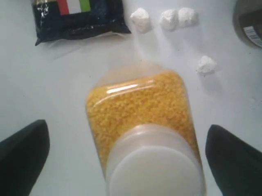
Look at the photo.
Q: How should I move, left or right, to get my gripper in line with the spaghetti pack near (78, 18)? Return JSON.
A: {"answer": "left"}
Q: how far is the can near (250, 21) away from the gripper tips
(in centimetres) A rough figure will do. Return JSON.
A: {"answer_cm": 17}
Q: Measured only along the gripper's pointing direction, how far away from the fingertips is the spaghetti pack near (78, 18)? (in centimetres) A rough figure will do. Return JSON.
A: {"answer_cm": 12}
